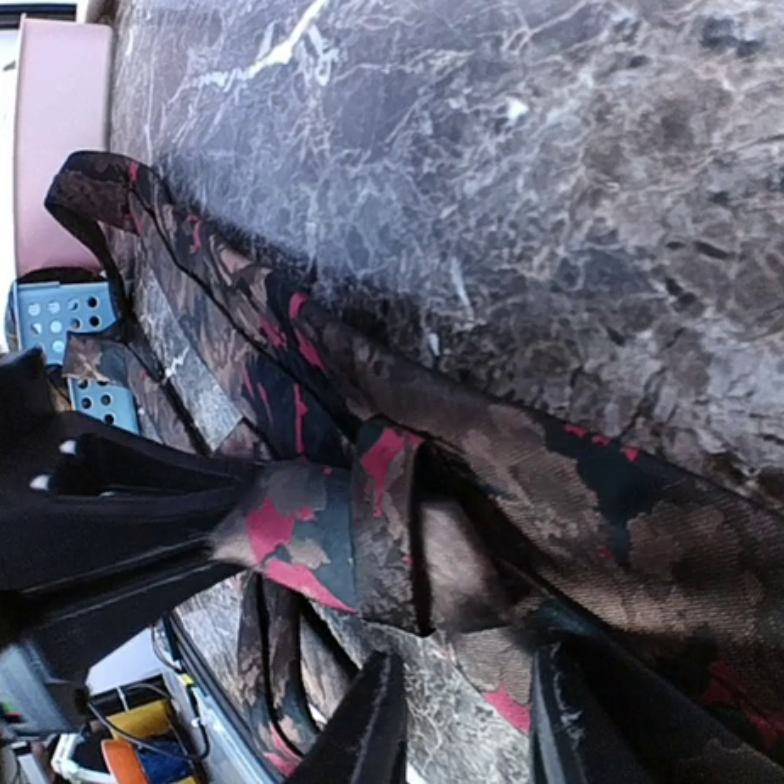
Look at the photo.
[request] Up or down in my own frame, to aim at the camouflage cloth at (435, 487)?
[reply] up
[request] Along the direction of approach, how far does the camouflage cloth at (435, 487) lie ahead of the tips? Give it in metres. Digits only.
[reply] 0.019
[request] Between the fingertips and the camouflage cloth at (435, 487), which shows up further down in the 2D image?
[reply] the fingertips
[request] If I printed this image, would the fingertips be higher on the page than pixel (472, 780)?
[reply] yes
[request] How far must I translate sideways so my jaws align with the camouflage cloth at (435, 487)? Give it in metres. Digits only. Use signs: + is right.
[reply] -0.006
